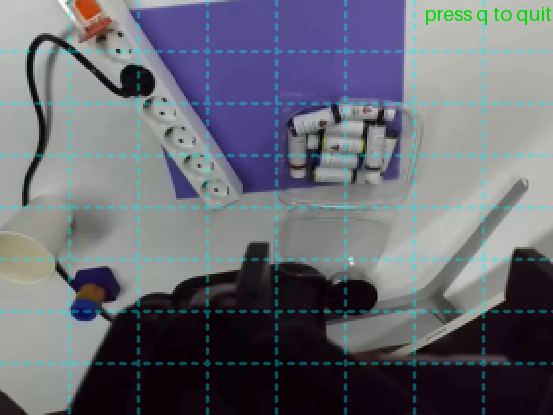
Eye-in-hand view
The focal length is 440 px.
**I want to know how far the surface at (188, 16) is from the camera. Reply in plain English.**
The surface at (188, 16) sits about 532 mm away.

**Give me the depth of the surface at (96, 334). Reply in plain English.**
The depth is 849 mm.

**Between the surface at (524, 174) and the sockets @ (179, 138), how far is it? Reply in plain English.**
About 503 mm, straight-line.

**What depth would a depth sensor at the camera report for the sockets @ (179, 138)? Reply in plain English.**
I'd estimate 583 mm.

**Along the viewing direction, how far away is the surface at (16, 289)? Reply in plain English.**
Somewhere near 782 mm.

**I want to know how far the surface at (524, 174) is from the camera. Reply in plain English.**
About 647 mm.

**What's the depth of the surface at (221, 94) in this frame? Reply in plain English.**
583 mm, roughly.

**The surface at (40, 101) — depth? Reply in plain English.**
Depth: 594 mm.

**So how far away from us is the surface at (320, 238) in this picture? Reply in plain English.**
Roughly 713 mm.

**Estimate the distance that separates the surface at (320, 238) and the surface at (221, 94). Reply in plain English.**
I'd say 276 mm.

